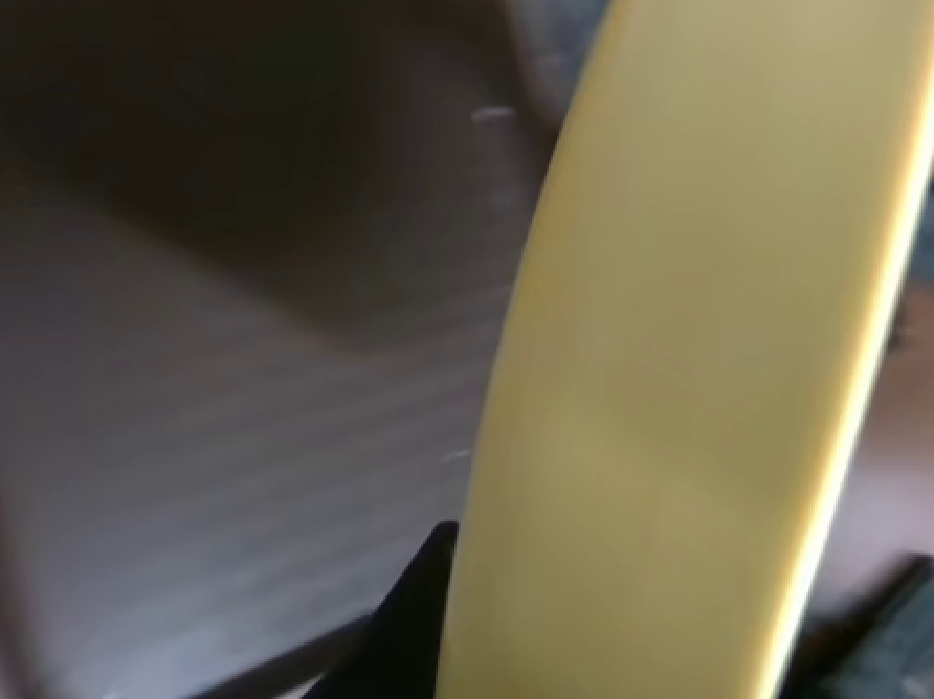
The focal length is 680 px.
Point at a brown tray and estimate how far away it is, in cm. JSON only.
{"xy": [149, 365], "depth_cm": 27.6}
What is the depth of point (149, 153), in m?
0.29
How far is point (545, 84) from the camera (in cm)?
39.7
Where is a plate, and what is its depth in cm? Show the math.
Position in the image: (715, 365)
Edge pixels: (521, 271), (877, 367)
Span in the image = sqrt((877 - 521)^2 + (367 - 271)^2) = 369 px
Actual span: about 3.2 cm
Depth = focal length * actual span / span in the image = 680 * 3.2 / 369 = 5.9 cm
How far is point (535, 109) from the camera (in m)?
0.39
